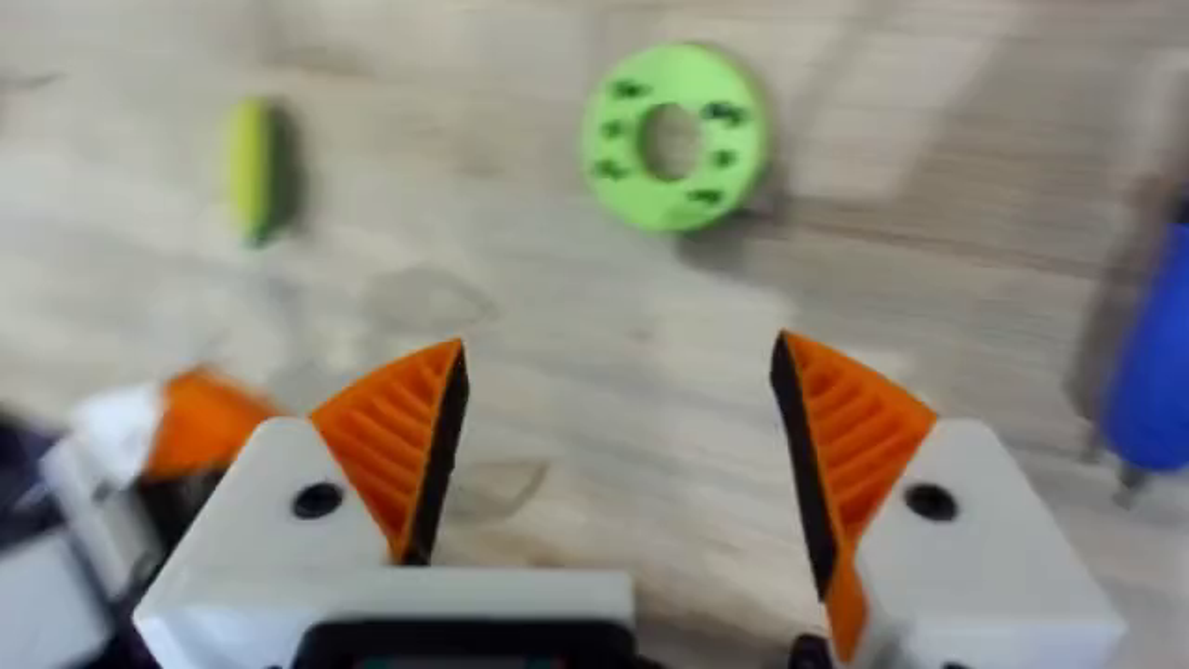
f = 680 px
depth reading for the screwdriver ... 262 mm.
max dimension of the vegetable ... 90 mm.
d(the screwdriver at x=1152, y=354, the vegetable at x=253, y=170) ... 472 mm.
